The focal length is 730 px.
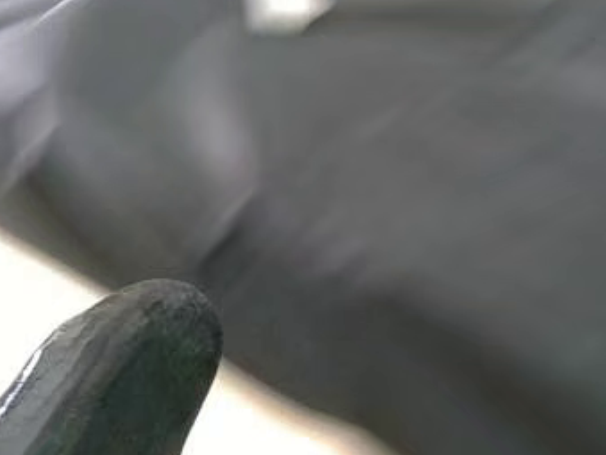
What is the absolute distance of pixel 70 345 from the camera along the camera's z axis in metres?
0.078

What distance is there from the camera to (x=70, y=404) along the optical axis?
0.225 ft

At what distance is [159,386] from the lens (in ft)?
0.275

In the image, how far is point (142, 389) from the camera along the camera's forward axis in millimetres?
80

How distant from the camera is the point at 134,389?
3.06 inches
